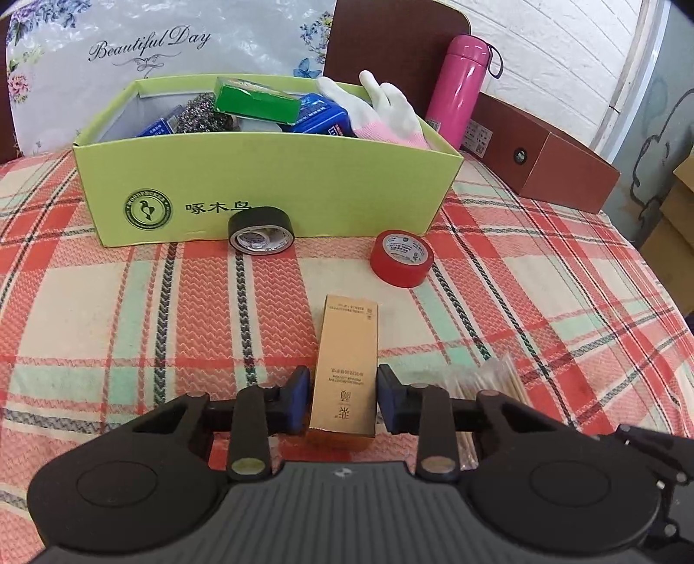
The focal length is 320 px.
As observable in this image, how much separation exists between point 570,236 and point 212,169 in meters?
0.465

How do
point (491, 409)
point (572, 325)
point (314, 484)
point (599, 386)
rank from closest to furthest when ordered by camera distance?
point (314, 484) < point (491, 409) < point (599, 386) < point (572, 325)

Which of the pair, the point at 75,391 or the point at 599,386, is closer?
the point at 75,391

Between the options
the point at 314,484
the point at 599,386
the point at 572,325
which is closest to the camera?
the point at 314,484

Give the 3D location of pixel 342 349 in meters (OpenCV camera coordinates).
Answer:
(0.000, 0.026, 0.148)

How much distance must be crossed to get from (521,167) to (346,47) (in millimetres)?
295

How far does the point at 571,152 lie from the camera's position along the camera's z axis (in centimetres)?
35.2

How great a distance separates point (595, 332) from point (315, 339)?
11.07 inches

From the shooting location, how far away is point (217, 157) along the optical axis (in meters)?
0.174

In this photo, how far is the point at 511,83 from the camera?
0.441 meters

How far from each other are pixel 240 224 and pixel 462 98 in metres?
0.363

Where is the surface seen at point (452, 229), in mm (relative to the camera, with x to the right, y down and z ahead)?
(110, -64, 306)

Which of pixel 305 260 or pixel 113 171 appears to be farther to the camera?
pixel 305 260

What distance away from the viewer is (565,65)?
408 millimetres

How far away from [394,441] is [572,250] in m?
0.381

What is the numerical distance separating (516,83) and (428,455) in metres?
0.646

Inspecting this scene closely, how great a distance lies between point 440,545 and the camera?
0.039 metres

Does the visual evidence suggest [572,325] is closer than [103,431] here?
No

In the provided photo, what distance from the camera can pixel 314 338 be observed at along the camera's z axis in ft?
0.617

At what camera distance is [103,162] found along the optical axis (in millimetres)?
145

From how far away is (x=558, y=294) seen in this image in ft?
0.910

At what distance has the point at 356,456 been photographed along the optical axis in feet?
0.453

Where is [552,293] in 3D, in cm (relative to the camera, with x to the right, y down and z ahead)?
(21.2, 0.0, 27.6)
